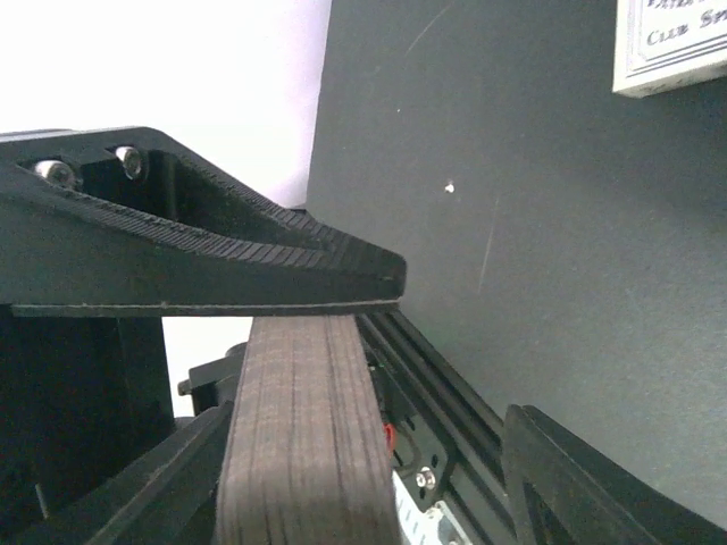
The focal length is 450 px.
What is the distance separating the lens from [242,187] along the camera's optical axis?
0.329ft

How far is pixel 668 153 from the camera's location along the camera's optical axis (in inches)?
6.90

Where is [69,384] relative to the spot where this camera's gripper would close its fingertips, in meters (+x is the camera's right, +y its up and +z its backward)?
(-0.067, 0.009, -0.002)

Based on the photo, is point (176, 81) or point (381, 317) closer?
point (381, 317)

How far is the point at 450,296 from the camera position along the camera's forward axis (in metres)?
0.304

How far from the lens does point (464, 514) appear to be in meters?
0.302

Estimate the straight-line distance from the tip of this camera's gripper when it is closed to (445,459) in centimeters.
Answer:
23.4

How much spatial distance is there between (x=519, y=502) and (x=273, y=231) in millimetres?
73

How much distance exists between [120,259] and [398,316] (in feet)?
1.008

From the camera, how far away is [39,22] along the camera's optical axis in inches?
15.94

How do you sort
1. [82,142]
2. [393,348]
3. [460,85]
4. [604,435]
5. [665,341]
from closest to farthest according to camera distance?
[82,142] → [665,341] → [604,435] → [460,85] → [393,348]

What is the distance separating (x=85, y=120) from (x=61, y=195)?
483 mm

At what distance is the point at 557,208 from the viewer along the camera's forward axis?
0.224 meters

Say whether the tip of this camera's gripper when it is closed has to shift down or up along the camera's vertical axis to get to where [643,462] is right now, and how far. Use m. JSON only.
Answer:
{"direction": "down", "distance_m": 0.049}

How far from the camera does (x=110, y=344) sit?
0.109 m

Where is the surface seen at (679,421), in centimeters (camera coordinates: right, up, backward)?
(13.0, -6.0, -17.8)

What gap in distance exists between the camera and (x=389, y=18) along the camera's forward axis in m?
0.350

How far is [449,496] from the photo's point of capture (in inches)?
12.39

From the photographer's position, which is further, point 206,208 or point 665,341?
point 665,341

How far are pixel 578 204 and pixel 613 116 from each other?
4.1cm

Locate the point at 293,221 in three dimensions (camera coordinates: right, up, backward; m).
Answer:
(-0.014, 0.011, -0.093)

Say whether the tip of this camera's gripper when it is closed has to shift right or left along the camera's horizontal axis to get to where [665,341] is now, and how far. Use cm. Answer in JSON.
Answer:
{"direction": "right", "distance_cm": 12.3}

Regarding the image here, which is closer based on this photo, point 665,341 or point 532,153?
point 665,341

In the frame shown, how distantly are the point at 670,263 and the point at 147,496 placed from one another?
197mm

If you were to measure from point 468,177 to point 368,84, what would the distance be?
6.24 inches

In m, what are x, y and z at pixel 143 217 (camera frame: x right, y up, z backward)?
(-0.034, 0.009, -0.070)

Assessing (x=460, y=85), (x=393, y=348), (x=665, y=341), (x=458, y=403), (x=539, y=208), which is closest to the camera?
(x=665, y=341)
